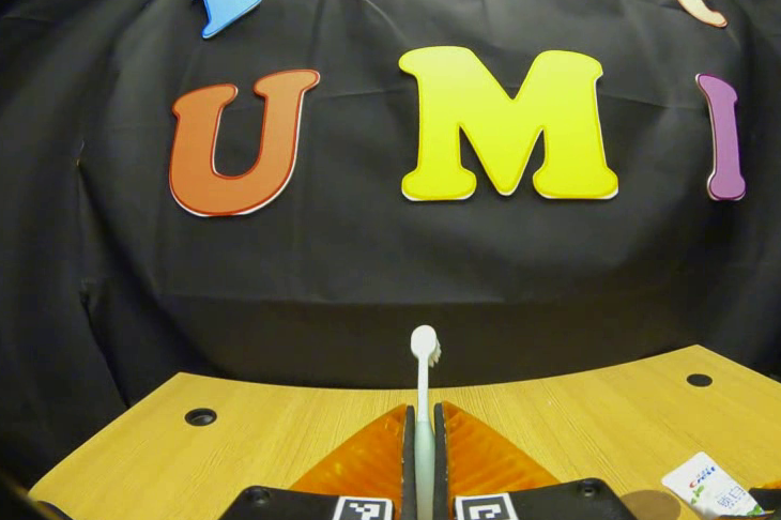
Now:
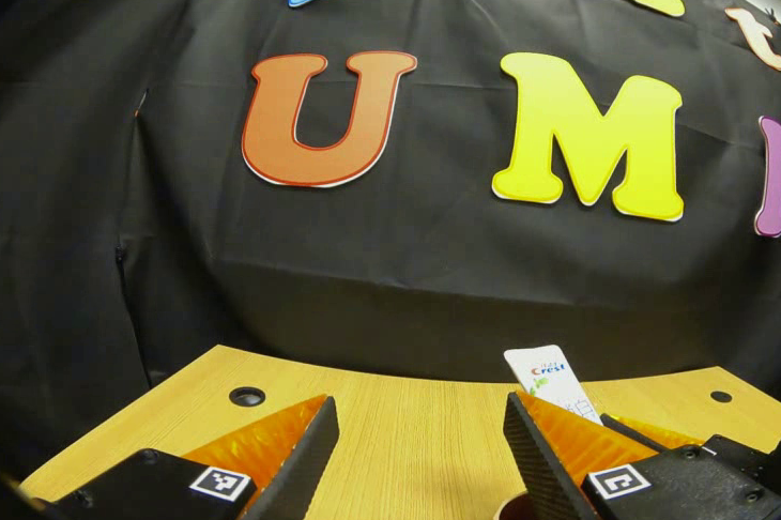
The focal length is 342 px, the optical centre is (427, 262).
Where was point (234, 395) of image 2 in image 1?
[190, 417]
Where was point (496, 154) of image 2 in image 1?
[404, 156]
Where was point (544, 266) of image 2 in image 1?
[468, 265]
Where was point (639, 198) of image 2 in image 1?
[564, 180]
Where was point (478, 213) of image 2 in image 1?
[393, 219]
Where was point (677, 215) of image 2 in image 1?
[612, 191]
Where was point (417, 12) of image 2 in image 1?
[319, 25]
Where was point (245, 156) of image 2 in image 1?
[173, 193]
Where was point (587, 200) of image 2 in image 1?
[505, 190]
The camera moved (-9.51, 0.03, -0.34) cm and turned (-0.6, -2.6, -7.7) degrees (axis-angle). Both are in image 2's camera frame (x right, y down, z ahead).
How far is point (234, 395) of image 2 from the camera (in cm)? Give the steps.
Match in image 1: (190, 417)
Lens distortion: too large to triangulate
Estimated depth ≈ 37.1 cm
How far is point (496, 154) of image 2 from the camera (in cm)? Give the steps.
Match in image 1: (404, 156)
Lens distortion: too large to triangulate
Estimated depth ≈ 49.4 cm
